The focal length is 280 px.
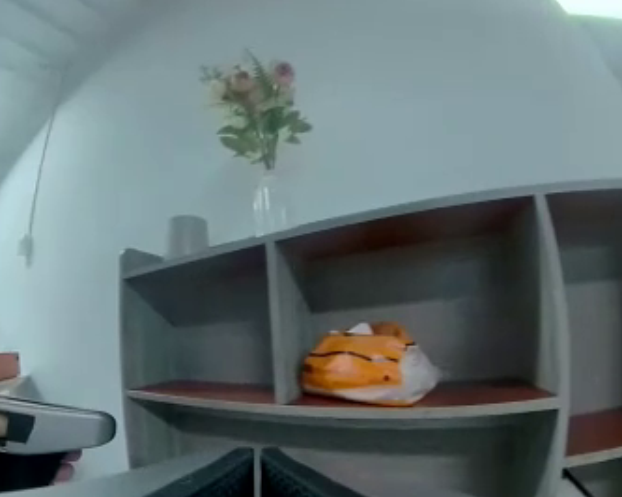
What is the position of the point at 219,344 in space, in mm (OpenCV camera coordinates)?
(-169, 177, 484)

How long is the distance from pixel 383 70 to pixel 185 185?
0.480 metres

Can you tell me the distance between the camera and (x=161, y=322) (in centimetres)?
50.8

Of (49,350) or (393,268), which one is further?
(49,350)

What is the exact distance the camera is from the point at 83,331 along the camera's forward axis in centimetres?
64.6

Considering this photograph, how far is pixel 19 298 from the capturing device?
0.885 meters

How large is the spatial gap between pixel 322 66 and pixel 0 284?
189.1 cm

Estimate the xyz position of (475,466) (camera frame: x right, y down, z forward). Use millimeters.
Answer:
(256, 296, 314)

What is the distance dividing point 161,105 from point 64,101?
103.7 centimetres

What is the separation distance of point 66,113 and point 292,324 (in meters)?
1.607

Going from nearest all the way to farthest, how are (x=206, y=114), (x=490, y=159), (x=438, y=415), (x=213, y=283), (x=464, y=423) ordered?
(x=438, y=415) < (x=464, y=423) < (x=490, y=159) < (x=213, y=283) < (x=206, y=114)

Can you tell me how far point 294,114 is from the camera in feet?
1.486

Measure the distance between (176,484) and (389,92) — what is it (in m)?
0.610

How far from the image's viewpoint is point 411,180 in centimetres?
46.1

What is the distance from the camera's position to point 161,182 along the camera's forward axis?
65.4 cm

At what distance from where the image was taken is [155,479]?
5.6 cm

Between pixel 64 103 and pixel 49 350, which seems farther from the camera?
pixel 64 103

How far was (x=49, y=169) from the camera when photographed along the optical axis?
100.4 centimetres

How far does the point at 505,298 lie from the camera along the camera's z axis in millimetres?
372

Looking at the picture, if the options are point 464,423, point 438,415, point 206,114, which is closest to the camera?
point 438,415

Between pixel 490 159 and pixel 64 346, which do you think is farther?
pixel 64 346

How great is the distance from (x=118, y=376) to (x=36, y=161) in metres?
1.421

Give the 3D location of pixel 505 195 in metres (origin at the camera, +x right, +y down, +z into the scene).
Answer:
(0.206, -0.063, 0.285)
